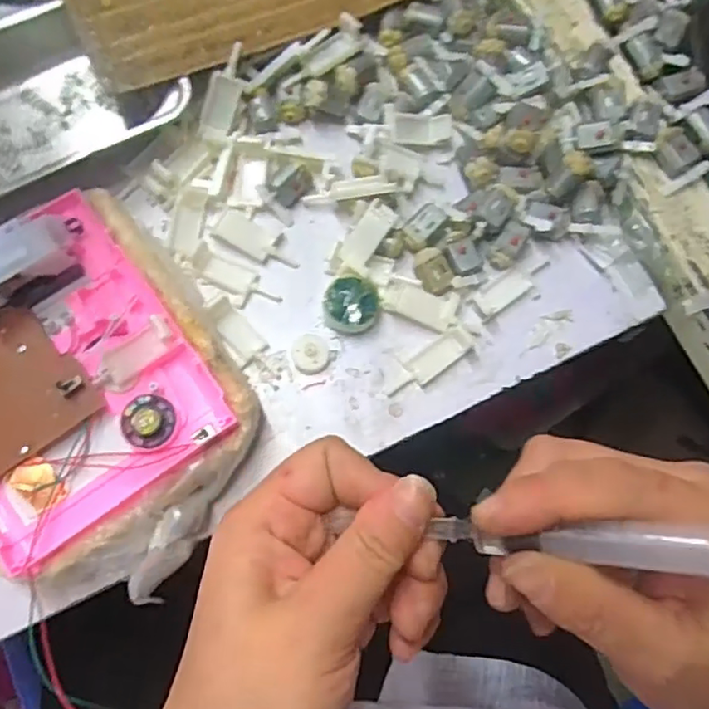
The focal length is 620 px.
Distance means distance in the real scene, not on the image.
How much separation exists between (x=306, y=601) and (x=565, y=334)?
253mm

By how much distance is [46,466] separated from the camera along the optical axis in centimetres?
32.1

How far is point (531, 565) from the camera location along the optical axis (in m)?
0.183

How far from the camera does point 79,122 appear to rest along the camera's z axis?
0.397 metres

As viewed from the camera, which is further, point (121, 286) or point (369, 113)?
point (369, 113)

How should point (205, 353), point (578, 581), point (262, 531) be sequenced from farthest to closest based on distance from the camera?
point (205, 353) → point (262, 531) → point (578, 581)

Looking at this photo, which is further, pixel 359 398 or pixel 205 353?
pixel 359 398

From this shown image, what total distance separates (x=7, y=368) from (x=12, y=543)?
0.090 metres

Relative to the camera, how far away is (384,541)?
0.195 meters

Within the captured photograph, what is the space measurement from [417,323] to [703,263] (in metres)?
0.180

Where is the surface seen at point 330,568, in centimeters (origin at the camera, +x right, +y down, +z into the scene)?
(-0.8, 6.8, 19.5)

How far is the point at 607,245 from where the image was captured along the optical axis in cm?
38.8

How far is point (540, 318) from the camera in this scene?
381mm

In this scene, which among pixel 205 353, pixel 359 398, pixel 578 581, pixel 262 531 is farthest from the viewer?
pixel 359 398

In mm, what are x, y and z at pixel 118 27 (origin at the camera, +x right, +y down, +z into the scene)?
(-140, -193, 364)

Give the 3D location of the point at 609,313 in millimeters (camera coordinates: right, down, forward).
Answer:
(160, -26, 385)

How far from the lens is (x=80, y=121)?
1.304 feet

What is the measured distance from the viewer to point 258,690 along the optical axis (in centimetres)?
18.1

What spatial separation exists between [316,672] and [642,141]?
36.0cm

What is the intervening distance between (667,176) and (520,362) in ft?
0.500

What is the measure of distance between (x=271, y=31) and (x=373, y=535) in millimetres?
315

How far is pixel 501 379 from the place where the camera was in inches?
14.67

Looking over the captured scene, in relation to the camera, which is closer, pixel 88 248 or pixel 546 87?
pixel 88 248
